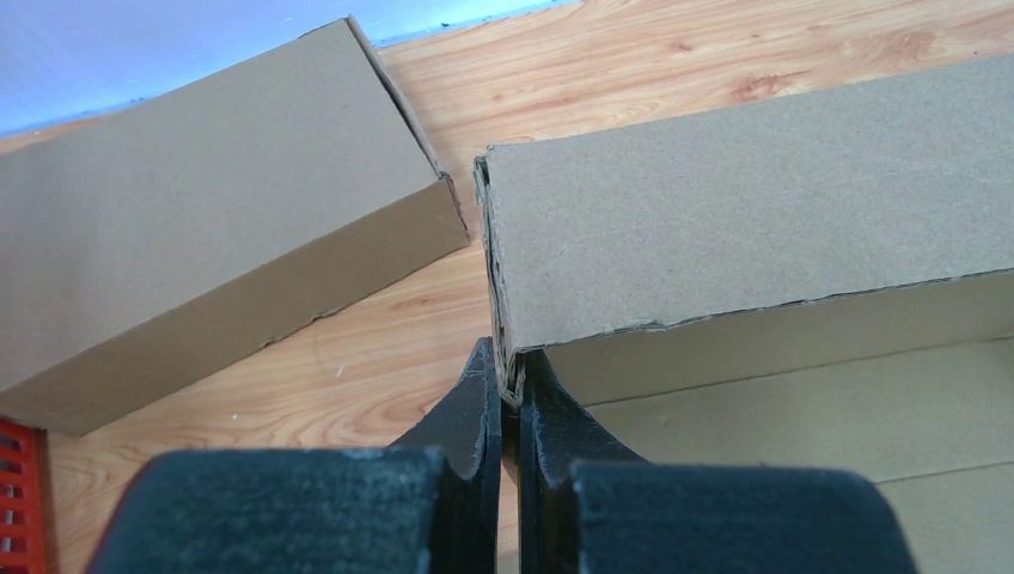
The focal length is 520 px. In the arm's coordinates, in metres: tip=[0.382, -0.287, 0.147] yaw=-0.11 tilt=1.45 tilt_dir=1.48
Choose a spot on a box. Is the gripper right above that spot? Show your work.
Box: at (223, 212)
Where the gripper would land: (511, 352)
Offset right in the picture ≈ -0.175 m
Offset up in the picture ≈ 0.126 m
Picture right, in the arm's axes = (cos(yaw), sin(yaw)) = (cos(-0.11), sin(-0.11)) = (0.994, -0.110)
Picture up, in the arm's axes = (-sin(yaw), cos(yaw)) = (0.110, 0.994)
Move = offset right · picture right + offset up · picture up = -0.175 · (0.994, -0.110) + 0.126 · (0.110, 0.994) = (-0.160, 0.144) m
Goal = tip + move = (0.382, -0.287) + (-0.160, 0.144) = (0.222, -0.143) m
Length of the move = √((-0.160)² + 0.144²) = 0.215 m
Lined up (within 0.02 m)? 0.215 ≥ 0.02, so no
